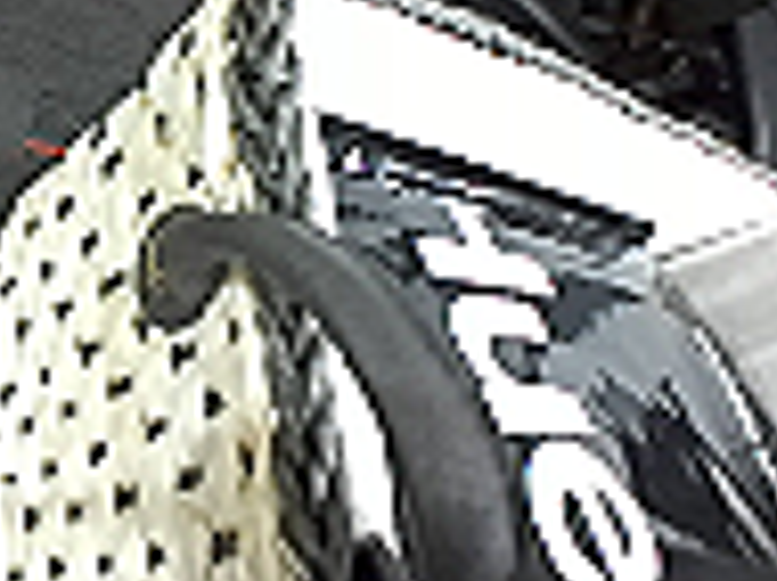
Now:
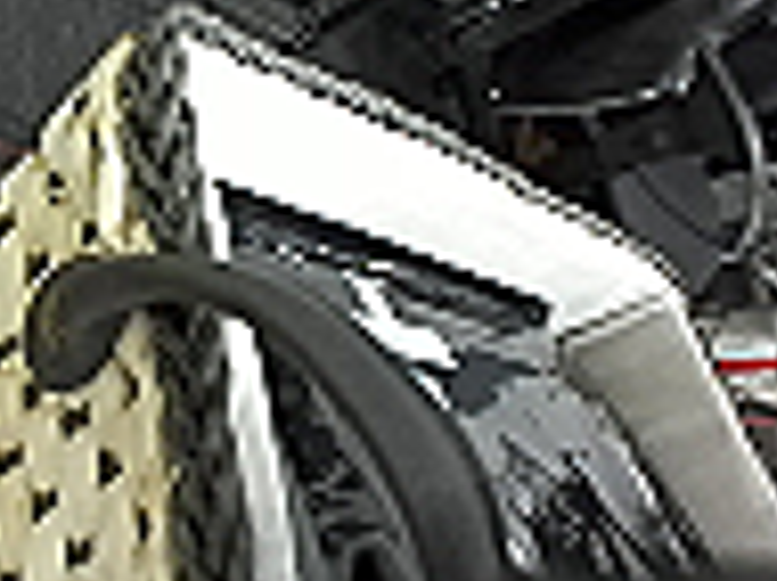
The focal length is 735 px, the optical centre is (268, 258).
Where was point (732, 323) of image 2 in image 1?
out of view
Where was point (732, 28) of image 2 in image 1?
out of view
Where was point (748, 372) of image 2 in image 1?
out of view
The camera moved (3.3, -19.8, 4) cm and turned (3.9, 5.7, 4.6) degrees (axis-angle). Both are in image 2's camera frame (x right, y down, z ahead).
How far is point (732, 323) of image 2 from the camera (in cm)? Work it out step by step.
In image 1: out of view, so can't triangulate
Estimated depth ≈ 210.9 cm
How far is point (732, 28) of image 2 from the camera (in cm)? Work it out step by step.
In image 1: out of view, so can't triangulate
Estimated depth ≈ 101.2 cm
